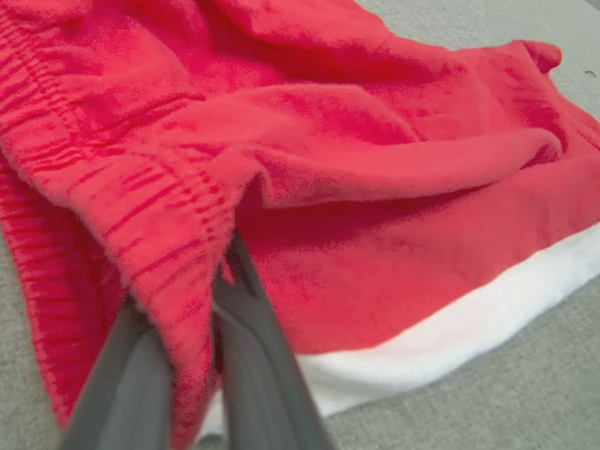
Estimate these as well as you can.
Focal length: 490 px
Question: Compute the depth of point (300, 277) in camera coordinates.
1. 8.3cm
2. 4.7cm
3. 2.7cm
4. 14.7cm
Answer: 4

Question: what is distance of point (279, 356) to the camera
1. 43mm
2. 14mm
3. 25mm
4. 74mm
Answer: 4

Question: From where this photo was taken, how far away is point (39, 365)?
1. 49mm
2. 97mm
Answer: 2

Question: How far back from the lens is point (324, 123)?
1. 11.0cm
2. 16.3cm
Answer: 2

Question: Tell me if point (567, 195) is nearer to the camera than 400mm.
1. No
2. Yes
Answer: 2

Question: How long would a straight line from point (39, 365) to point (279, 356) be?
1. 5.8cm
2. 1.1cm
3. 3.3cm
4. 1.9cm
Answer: 1

